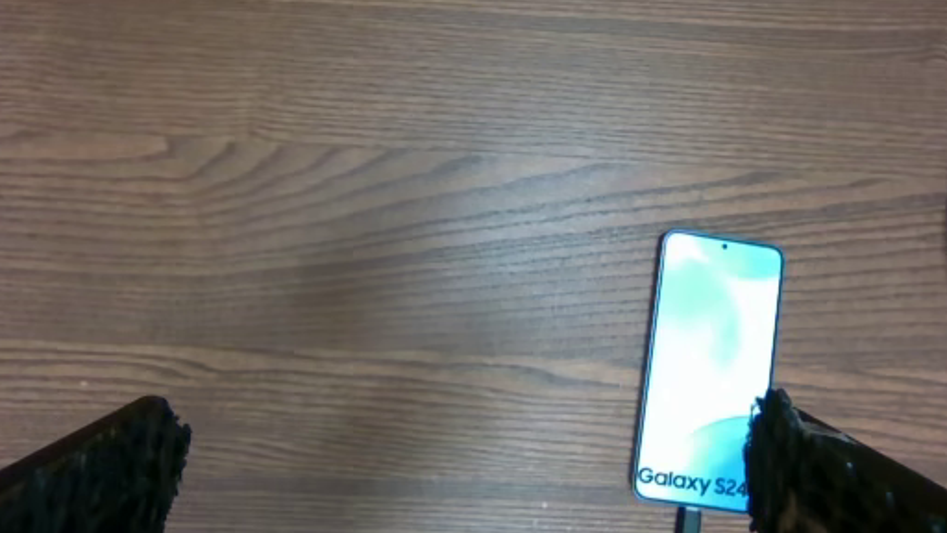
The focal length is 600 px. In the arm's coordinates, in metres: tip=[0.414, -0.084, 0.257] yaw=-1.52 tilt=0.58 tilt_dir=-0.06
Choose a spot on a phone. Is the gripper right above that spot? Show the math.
Phone: pixel (720, 274)
Spot straight below the gripper: (437, 331)
Offset right in the picture ~ 0.168 m
Offset up in the picture ~ 0.037 m
Picture right, in the arm's axes = (cos(yaw), sin(yaw)) = (cos(-1.52), sin(-1.52)) = (0.051, -0.999)
Picture up, in the arm's axes = (-sin(yaw), cos(yaw)) = (0.999, 0.051)
Move = offset right * picture right + offset up * picture up = 0.168 * (0.051, -0.999) + 0.037 * (0.999, 0.051) = (0.046, -0.166) m
Goal = tip + move = (0.414, -0.084) + (0.046, -0.166) = (0.460, -0.250) m
Length of the move = sqrt(0.046**2 + (-0.166)**2) = 0.172 m
Lined up (within 0.02 m)? 0.172 >= 0.02, so no
